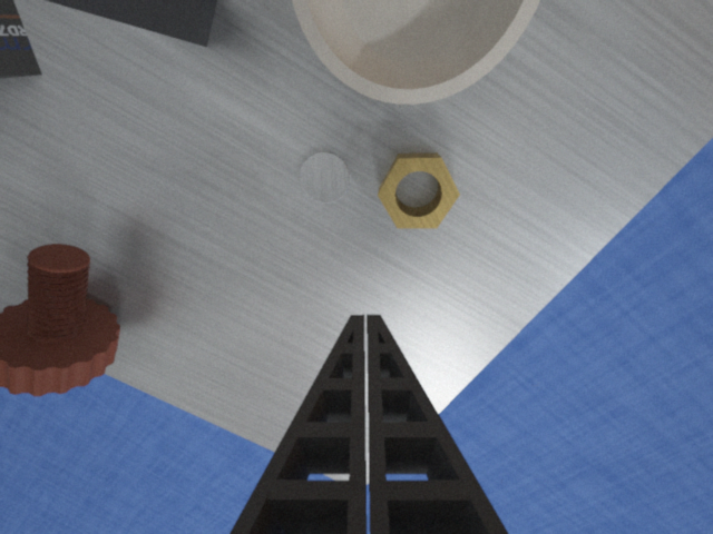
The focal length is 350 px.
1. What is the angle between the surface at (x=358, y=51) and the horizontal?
51°.
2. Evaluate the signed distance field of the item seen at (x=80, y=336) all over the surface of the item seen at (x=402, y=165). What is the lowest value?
12.2 cm.
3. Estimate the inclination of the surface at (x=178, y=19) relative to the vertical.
0°.
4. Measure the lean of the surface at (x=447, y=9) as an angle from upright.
90°.
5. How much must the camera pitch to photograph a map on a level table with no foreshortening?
26°.
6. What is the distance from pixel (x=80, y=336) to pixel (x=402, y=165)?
16.2 cm.
